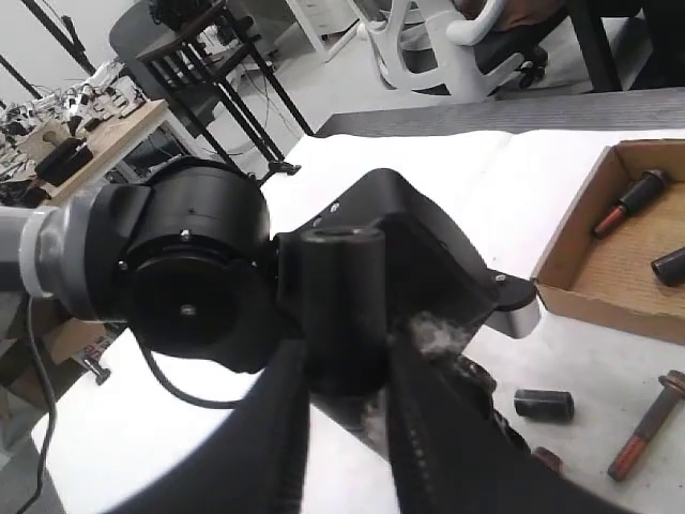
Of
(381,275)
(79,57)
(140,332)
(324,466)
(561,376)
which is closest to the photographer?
(381,275)

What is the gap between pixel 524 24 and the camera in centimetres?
147.5

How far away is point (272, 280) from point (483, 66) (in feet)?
4.567

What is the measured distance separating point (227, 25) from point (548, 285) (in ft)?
6.723

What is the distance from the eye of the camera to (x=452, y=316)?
0.214 meters

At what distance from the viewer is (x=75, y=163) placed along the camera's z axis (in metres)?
1.725

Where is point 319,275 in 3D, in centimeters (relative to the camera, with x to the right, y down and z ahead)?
(-0.5, 0.9, 10.8)

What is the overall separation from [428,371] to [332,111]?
9.556 feet

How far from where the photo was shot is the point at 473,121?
673 mm

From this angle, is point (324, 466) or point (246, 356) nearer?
point (246, 356)

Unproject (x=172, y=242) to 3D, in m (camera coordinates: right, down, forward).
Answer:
(-0.071, 0.004, 0.220)

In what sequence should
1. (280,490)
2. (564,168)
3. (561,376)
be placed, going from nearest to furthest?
(280,490) < (561,376) < (564,168)

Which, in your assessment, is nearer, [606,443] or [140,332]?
[140,332]

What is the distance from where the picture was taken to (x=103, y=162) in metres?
1.727

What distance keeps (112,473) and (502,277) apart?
48.3 cm

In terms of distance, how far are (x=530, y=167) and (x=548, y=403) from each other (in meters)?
0.276

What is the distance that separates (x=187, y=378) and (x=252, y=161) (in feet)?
7.712

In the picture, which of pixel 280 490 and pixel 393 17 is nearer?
pixel 280 490

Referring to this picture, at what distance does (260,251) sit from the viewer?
0.781 ft

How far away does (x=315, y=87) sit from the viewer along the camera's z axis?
11.001 ft

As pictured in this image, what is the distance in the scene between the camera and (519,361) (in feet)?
1.296

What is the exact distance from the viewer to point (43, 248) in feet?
0.813

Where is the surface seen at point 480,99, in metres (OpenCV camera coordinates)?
(0.391, -0.386, 1.508)
